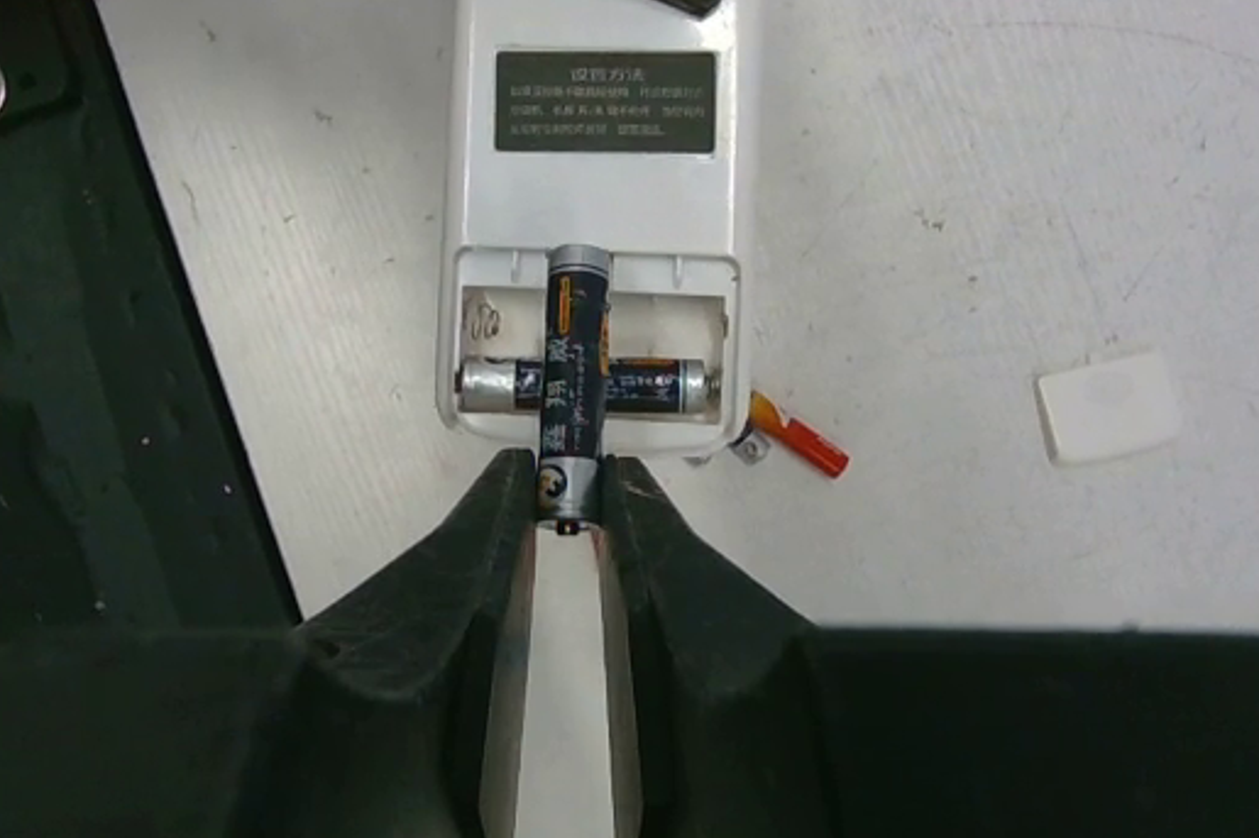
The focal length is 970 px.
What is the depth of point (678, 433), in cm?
16.4
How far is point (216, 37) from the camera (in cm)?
35.2
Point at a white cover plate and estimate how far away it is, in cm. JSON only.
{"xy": [1108, 406], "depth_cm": 35.1}
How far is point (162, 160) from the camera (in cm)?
35.1
